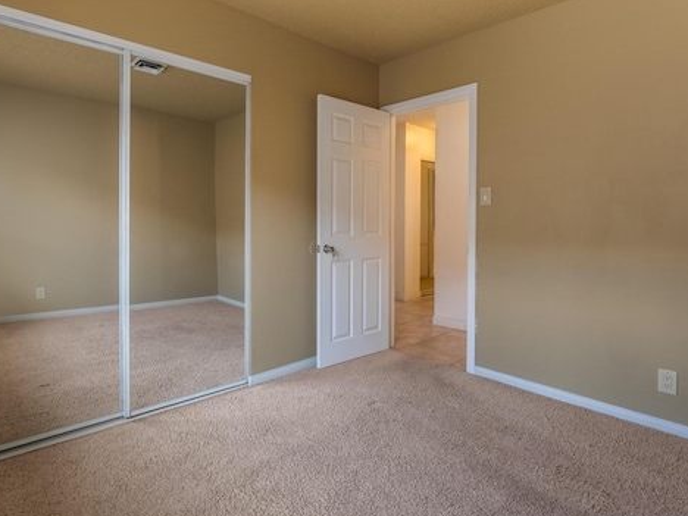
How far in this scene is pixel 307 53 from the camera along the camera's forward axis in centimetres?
317

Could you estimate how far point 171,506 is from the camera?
1704mm

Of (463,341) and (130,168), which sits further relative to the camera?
(463,341)

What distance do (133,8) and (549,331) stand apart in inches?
129

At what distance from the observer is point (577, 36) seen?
8.51 feet

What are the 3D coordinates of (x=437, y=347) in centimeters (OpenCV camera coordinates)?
(87, 83, 394)

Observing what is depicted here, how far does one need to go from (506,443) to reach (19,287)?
9.60ft

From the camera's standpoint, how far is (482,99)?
3.05 metres

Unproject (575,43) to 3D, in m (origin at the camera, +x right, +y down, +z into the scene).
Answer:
(1.48, -1.38, 2.60)

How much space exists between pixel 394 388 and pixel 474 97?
7.29 feet

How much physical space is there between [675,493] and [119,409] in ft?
9.27

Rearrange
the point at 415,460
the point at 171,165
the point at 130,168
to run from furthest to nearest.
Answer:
the point at 171,165 > the point at 130,168 > the point at 415,460

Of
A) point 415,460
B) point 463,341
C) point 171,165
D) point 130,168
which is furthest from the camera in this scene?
point 463,341

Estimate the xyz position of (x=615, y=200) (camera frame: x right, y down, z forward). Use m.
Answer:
(1.63, -0.35, 2.52)

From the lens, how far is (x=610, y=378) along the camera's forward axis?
8.55 feet

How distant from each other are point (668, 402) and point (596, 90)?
1869 millimetres

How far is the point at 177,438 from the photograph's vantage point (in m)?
2.23

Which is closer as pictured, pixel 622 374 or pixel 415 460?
pixel 415 460

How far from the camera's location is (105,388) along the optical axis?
2.60 metres

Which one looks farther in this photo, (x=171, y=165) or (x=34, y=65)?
(x=171, y=165)

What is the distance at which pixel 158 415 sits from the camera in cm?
249

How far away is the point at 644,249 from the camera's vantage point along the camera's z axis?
2.43 m

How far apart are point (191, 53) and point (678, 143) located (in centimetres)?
289
